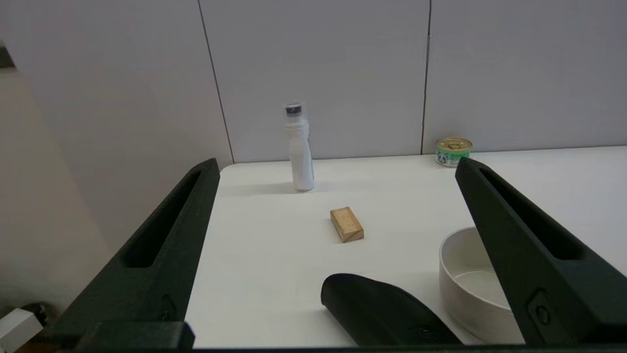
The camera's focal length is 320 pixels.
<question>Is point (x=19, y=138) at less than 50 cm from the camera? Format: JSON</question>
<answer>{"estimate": false}</answer>
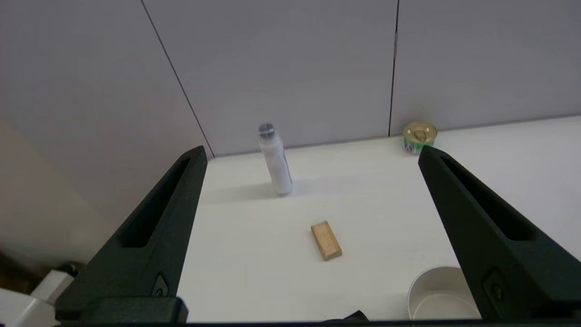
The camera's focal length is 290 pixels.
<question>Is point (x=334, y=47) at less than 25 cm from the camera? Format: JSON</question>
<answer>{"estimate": false}</answer>
